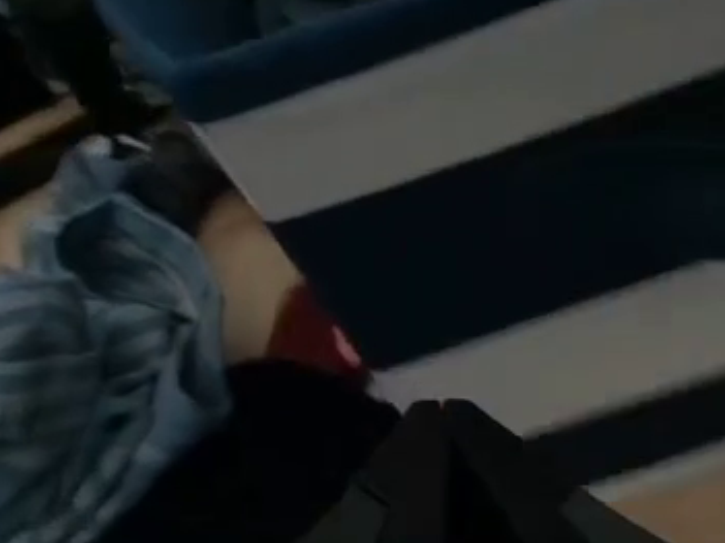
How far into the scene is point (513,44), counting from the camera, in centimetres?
12.7 centimetres.
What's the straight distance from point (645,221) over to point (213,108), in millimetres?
108 millimetres.
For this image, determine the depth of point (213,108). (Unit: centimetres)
12.4 centimetres.
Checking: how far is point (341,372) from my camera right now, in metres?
0.384 metres.
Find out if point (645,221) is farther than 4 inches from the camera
Yes.
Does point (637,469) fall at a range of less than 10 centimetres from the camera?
No.
